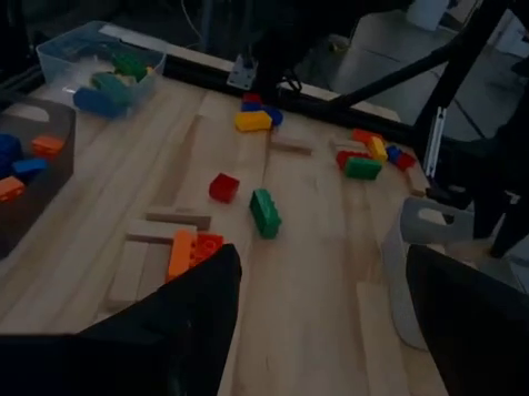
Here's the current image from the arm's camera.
To avoid the orange brick at pixel (6, 189), does the gripper go right or left?
=> Right
Horizontally in the image, is the orange brick at pixel (6, 189) on the left or the right of the plain tan wooden block at pixel (158, 214)?
=> Left
If the gripper travels 5in the way it's pointing, do its fingertips stop short of the point level with the plain tan wooden block at pixel (158, 214)?
=> Yes
Does pushing the gripper 20in ahead make its fingertips undershoot the orange brick at pixel (6, 189)?
=> No
